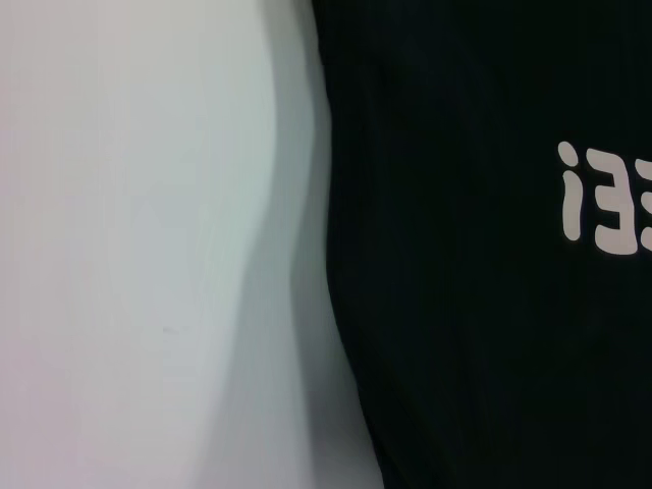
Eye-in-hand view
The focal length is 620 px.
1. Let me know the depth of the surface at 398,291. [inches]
8.9
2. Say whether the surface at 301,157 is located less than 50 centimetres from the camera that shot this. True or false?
true
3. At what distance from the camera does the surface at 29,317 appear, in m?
0.168
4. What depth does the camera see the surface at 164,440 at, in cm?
17.9
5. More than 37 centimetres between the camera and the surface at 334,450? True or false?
false
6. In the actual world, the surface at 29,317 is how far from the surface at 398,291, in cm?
12.2
